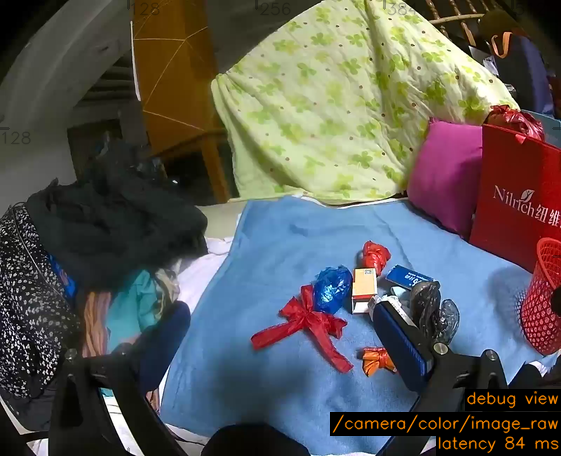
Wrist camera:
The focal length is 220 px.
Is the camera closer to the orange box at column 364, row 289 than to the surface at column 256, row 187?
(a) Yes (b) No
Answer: (a) Yes
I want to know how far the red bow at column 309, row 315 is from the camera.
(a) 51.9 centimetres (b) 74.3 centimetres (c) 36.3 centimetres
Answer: (c) 36.3 centimetres
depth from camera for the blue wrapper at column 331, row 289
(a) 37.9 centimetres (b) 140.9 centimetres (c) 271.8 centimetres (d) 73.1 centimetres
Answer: (a) 37.9 centimetres
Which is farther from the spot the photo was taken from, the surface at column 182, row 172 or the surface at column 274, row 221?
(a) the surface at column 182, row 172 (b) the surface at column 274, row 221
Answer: (a) the surface at column 182, row 172
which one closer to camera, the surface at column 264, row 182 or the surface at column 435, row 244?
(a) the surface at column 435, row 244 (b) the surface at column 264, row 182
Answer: (a) the surface at column 435, row 244
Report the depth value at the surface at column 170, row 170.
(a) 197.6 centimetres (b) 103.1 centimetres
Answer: (b) 103.1 centimetres
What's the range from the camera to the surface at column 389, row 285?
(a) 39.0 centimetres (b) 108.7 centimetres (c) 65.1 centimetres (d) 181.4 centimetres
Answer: (a) 39.0 centimetres
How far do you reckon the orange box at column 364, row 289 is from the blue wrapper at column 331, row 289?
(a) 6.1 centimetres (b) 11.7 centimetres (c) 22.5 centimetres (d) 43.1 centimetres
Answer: (a) 6.1 centimetres
